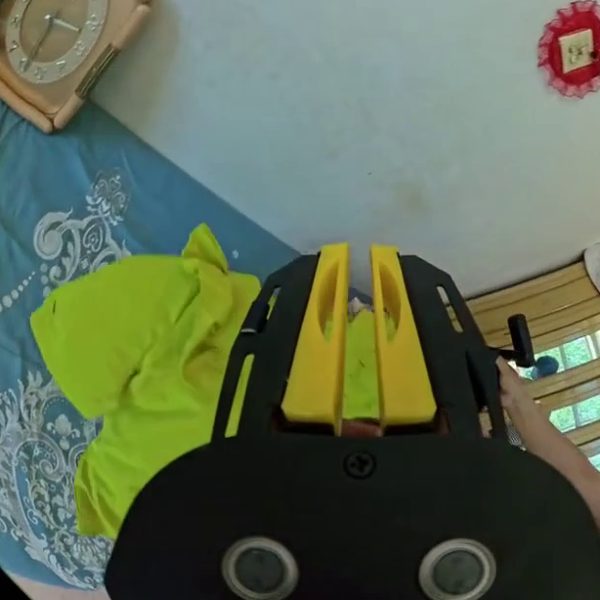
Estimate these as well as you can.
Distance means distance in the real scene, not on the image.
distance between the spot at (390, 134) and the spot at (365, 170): 14 cm
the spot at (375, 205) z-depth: 87 cm
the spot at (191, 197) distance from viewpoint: 73 cm
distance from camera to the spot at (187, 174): 73 cm
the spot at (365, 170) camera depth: 73 cm
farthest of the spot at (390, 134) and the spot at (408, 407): The spot at (390, 134)
